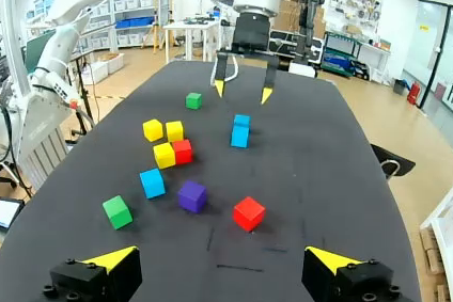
> Determine whether the red cube near [248, 213] is wider than 0.09 metres. Answer in JSON.
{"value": false}
> Work out how far the blue cube near [153, 181] is from the camera's viewpoint. Give it in m. Answer in JSON.
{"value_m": 0.318}
> Between the red cube near [248, 213] and the purple cube near [193, 194], how far is it (m)? Answer in JSON.
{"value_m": 0.078}
> How far is the red cube near [248, 213] from where the picture was taken (m)? Answer in JSON.
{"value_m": 0.290}
